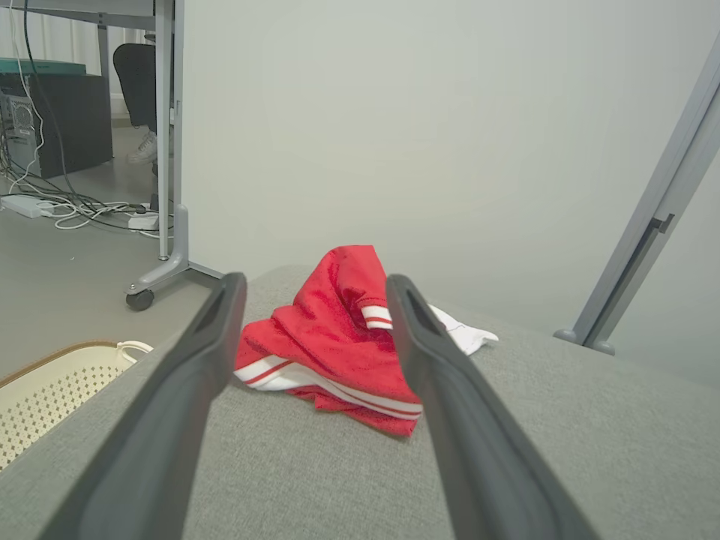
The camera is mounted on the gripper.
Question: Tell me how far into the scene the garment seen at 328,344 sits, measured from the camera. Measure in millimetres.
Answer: 285 millimetres.

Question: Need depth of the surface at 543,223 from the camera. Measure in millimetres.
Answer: 722 millimetres.

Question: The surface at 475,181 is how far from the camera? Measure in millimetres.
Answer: 733 millimetres.

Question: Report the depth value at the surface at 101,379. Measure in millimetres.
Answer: 605 millimetres.

